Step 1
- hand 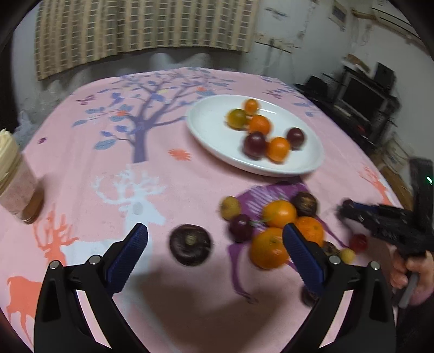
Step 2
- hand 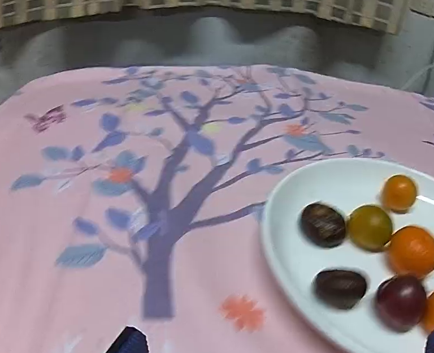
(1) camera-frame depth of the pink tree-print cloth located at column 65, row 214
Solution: 30.6 centimeters
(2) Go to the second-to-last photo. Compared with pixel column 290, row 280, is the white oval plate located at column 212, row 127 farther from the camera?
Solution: yes
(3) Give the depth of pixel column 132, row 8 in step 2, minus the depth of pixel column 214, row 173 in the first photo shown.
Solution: 72.9 centimeters
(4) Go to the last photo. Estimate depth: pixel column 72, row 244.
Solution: 27.7 centimeters
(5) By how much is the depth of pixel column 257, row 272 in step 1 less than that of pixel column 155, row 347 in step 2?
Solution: 5.8 centimeters
